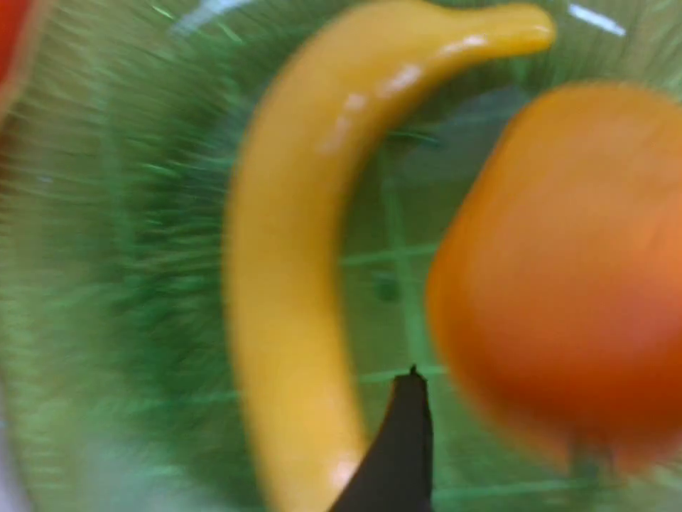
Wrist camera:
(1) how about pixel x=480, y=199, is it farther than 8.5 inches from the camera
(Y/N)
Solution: N
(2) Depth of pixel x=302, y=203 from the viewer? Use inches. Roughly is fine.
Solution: 7
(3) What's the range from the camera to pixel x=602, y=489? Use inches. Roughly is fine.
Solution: 8
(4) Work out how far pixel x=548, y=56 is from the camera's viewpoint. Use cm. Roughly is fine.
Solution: 19
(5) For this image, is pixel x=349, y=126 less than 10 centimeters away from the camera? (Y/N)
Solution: N
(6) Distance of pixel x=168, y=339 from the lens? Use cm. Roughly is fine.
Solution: 22
